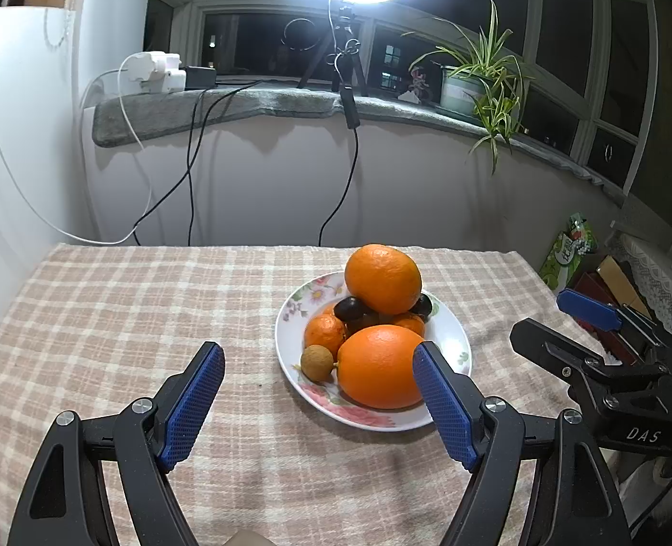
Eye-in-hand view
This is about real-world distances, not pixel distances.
<question>Report the point-to-point distance between the spot at pixel <142, 369> and the spot at pixel <207, 203>.</question>
<answer>35.1 cm.</answer>
<question>Report the point-to-point distance between the spot at pixel <152, 267> and the spot at pixel <340, 280>.</question>
<answer>22.9 cm.</answer>
<question>Report the point-to-point distance between the spot at pixel <390, 331> and the spot at pixel <347, 317>.</question>
<answer>5.1 cm.</answer>
<question>How far back from the lens is the spot at pixel <207, 203>?</question>
<answer>48.4 cm.</answer>
<question>Check whether the distance from the camera to the spot at pixel <152, 267> is below 14 cm. (Y/N)</question>
<answer>N.</answer>
<question>What's the distance to the spot at pixel <405, 79> from the camera position?</question>
<answer>101.0 cm.</answer>
<question>Depth-wise, the spot at pixel <142, 369> or the spot at pixel <340, 280>: which comes first?</question>
<answer>The spot at pixel <142, 369>.</answer>
